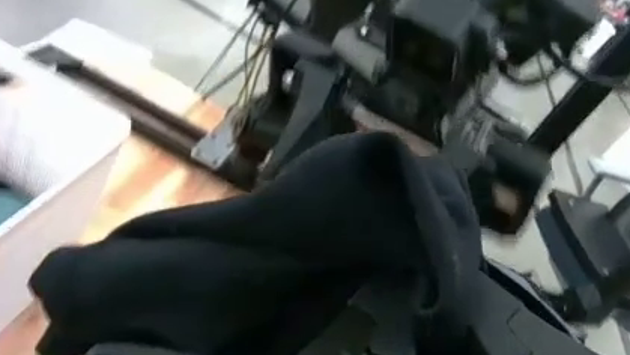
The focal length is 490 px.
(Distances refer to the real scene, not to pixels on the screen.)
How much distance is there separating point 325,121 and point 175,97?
680mm

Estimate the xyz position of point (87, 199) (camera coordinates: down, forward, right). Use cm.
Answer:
(2.1, 50.5, -22.0)

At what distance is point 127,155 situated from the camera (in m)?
0.78

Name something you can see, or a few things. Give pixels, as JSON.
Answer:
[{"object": "dark fabric", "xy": [266, 265]}]

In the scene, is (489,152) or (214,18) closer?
(489,152)

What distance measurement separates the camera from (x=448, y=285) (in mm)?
82

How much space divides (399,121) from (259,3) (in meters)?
1.03

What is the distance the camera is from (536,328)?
6.4 centimetres

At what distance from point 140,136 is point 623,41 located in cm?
70.6

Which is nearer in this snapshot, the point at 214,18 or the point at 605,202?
the point at 605,202

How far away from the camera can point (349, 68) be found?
30.7 cm

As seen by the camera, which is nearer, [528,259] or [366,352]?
[366,352]

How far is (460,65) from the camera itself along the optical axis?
0.855 feet

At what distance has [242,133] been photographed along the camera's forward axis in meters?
0.77

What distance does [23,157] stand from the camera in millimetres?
575

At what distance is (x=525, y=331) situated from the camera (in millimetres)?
63

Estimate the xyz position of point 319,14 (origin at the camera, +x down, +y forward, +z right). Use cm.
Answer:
(-21.9, 65.9, 0.8)

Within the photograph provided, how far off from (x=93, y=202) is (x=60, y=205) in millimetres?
83
